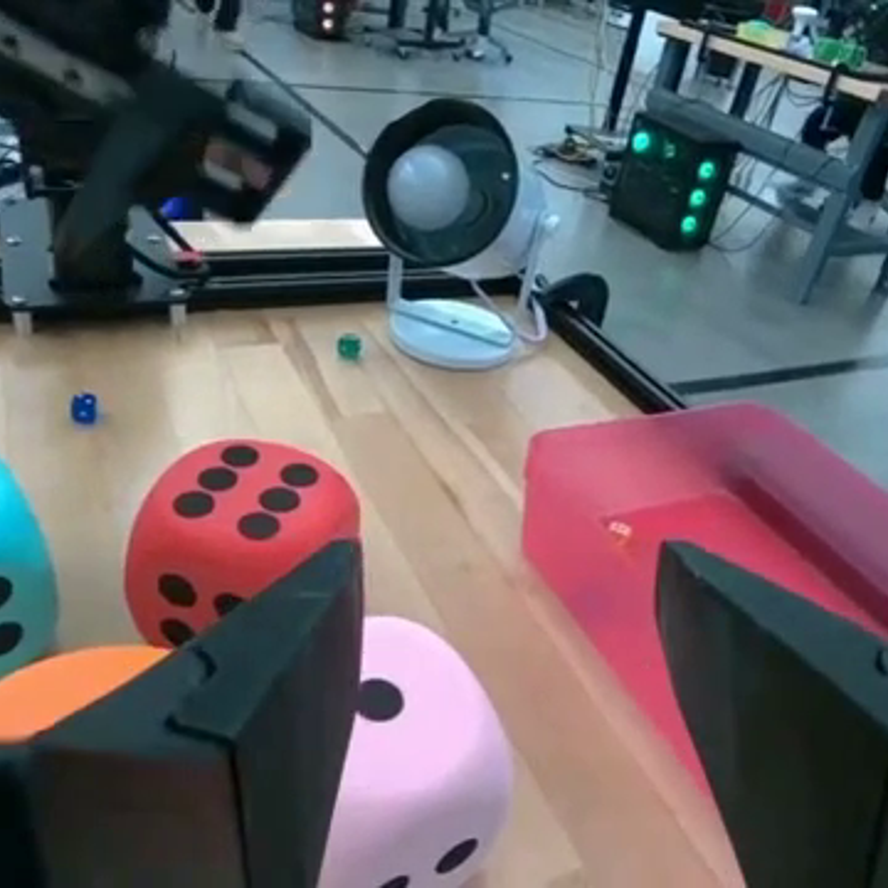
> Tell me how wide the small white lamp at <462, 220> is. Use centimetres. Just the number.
12
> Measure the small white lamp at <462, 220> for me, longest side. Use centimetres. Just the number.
20
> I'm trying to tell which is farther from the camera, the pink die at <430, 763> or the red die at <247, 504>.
red die
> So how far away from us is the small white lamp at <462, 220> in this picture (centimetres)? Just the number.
55
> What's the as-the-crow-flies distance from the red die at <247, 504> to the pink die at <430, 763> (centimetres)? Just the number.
14
